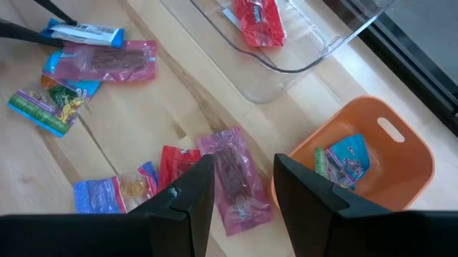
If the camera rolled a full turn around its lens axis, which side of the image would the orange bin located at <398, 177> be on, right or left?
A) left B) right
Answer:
B)
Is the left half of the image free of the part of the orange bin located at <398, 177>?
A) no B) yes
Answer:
B)
